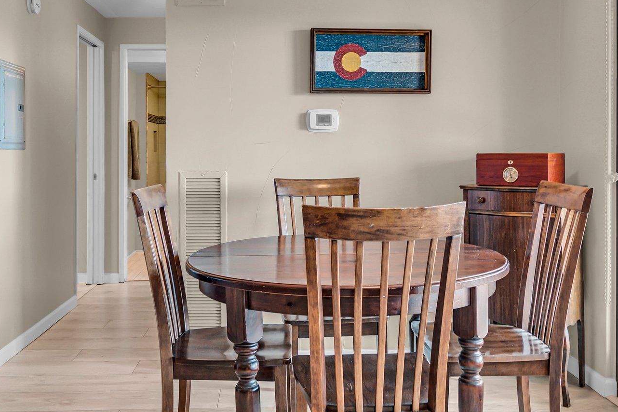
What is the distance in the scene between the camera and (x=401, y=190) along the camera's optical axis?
134 inches

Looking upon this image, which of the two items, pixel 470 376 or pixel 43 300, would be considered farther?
pixel 43 300

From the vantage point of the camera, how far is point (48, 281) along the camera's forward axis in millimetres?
3994

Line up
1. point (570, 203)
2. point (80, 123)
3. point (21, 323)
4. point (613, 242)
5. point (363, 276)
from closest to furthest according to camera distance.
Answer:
point (363, 276) → point (570, 203) → point (613, 242) → point (21, 323) → point (80, 123)

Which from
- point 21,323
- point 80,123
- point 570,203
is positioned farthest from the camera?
point 80,123

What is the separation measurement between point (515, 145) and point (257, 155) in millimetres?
1403

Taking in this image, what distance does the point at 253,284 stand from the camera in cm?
166

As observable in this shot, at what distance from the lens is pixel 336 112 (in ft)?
10.9

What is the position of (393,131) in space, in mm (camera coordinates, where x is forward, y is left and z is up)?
(3355, -453, 405)

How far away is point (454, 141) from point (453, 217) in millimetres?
1953

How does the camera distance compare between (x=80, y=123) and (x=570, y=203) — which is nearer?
(x=570, y=203)

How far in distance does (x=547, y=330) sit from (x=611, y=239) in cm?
95

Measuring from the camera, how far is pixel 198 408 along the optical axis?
9.08ft

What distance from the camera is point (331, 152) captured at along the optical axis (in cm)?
334

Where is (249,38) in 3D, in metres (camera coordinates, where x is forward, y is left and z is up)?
(3.26, 0.32, 0.90)

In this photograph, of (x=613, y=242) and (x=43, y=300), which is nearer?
(x=613, y=242)

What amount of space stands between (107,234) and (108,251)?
155 millimetres

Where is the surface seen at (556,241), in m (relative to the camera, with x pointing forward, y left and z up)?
(2.24, -0.87, -0.12)

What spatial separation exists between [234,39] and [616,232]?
82.4 inches

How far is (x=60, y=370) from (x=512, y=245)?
233 centimetres

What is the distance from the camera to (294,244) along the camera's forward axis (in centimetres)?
237

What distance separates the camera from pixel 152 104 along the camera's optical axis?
25.6 feet

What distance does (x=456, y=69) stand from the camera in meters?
3.35
